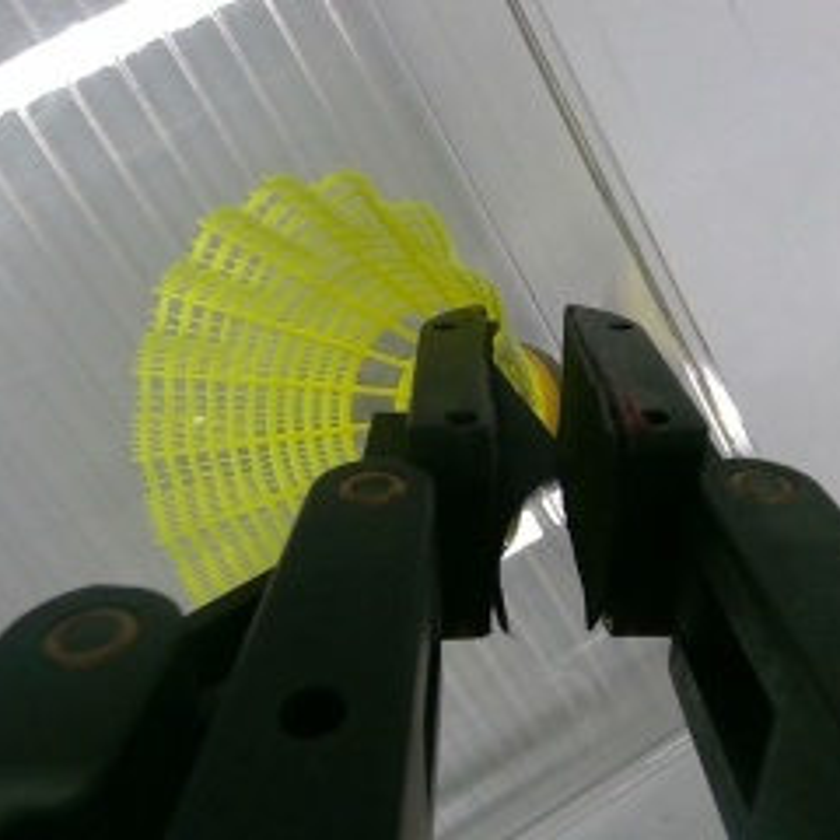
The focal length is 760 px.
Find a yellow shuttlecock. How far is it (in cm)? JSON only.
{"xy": [313, 278], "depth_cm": 14.8}
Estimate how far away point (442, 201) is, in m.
0.160
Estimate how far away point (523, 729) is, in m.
0.185
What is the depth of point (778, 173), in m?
0.173
